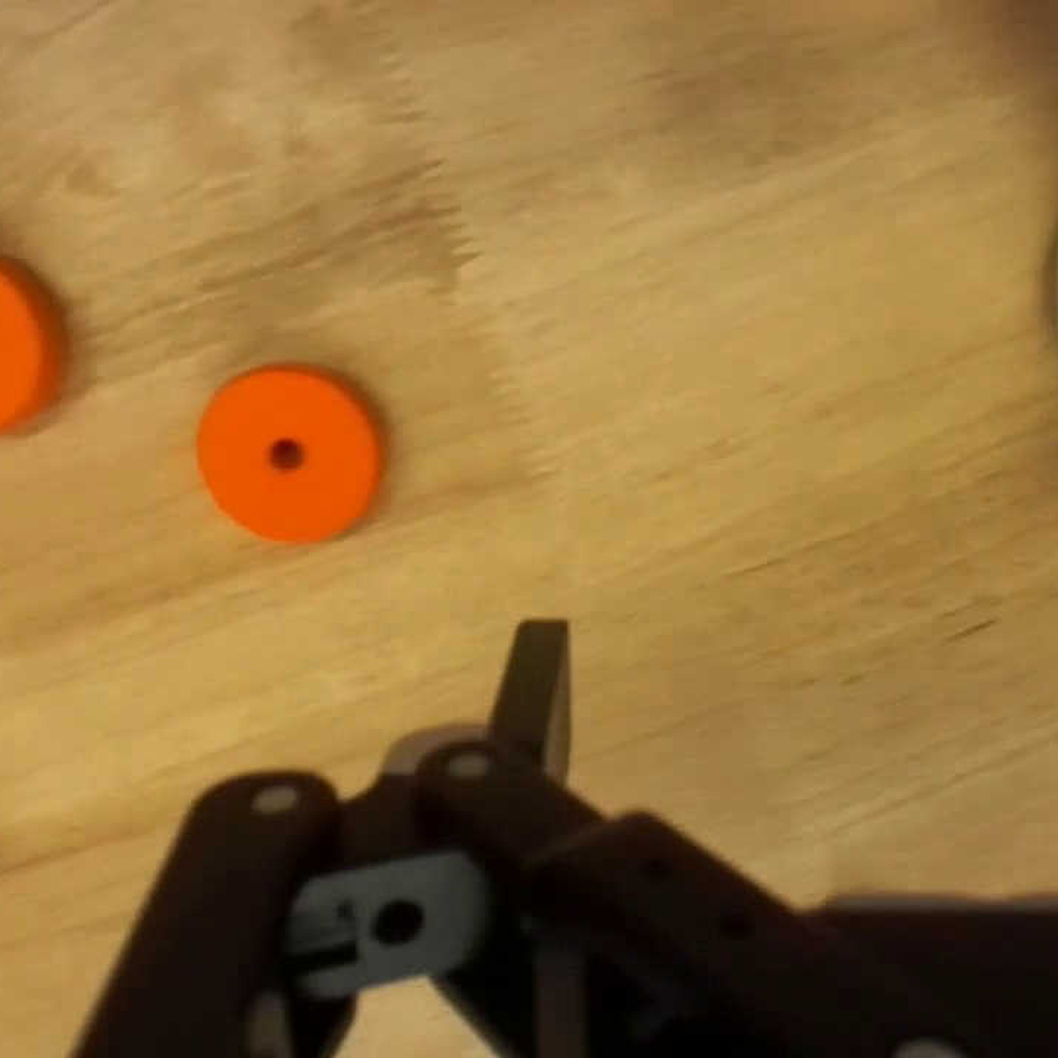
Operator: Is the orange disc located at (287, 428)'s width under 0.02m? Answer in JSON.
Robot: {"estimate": false}
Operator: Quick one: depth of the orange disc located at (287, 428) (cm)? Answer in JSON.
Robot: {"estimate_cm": 21.9}
